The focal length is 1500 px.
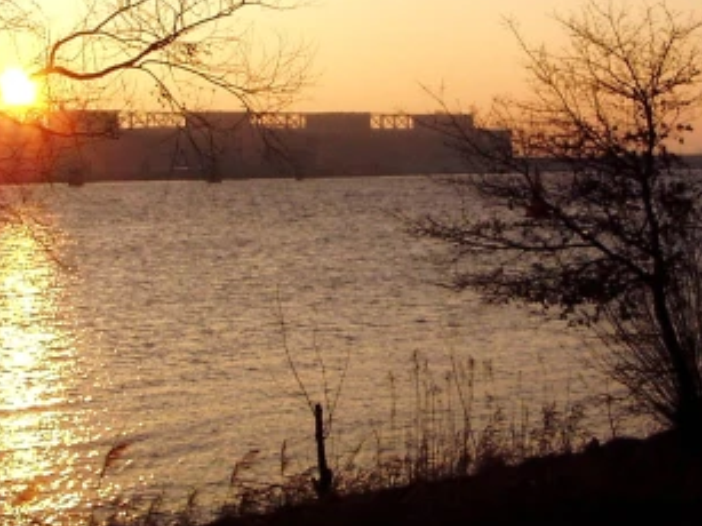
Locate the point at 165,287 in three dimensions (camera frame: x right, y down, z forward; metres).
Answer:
(-7.13, 0.91, 57.92)

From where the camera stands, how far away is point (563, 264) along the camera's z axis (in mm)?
14798

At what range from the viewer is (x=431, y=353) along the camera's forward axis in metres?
31.2

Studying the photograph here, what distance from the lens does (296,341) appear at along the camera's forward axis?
36.4 meters

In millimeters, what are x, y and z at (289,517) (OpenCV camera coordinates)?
(-388, 1596, 9545)

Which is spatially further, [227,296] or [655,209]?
[227,296]

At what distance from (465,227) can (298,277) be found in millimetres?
42073

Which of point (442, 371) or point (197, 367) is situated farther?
point (197, 367)

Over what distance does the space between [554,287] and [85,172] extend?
5.43 m

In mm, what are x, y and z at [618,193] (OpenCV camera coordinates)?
(2555, -667, 14315)

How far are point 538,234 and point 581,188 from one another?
0.76 metres

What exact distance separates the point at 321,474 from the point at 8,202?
371 cm

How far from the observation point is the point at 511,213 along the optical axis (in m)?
15.1

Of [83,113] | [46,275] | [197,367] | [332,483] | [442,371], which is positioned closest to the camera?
[83,113]

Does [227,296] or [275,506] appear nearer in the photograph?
[275,506]

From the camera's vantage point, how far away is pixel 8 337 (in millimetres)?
42751

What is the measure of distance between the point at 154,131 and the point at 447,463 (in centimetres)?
401

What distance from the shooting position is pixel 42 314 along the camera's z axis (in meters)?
49.6

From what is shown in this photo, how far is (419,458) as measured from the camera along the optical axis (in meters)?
12.3

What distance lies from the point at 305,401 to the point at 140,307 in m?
24.3

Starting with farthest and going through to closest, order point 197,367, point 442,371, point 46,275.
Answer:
point 46,275, point 197,367, point 442,371

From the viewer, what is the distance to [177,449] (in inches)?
932

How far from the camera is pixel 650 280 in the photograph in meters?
14.1
